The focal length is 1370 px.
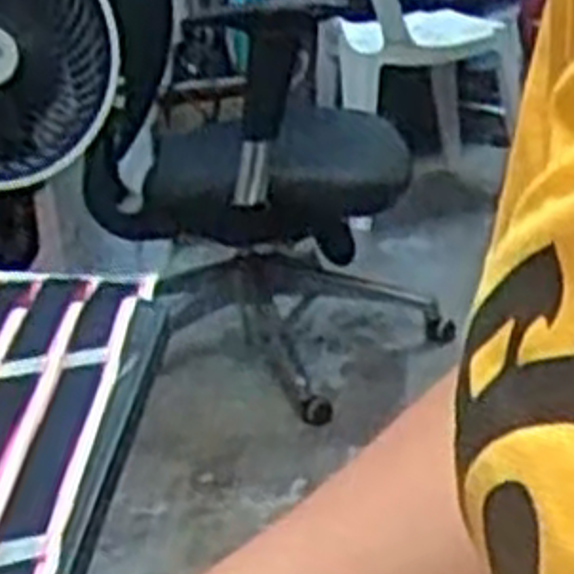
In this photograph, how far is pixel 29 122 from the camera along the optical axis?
1.35 m

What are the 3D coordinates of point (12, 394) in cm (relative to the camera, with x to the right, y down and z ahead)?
(-14.1, 5.5, 70.7)

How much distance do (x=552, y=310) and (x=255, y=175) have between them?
193.3 centimetres

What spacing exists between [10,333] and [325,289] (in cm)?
179.0

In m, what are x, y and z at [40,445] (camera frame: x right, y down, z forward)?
(-0.114, 0.074, 0.635)

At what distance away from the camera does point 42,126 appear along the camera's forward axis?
1.35 meters

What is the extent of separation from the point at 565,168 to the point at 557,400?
0.06 m

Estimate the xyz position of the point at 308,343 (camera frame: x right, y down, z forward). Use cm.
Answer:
(3.9, 10.0, 244.1)

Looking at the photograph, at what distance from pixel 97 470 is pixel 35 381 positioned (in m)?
0.12

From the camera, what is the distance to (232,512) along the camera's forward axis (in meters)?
2.01

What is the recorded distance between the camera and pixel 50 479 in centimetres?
60.0

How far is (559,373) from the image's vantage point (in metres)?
0.25

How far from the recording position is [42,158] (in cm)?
133.7

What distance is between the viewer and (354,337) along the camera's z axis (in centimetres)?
250.4

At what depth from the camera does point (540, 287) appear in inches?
10.51

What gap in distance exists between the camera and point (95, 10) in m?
1.36
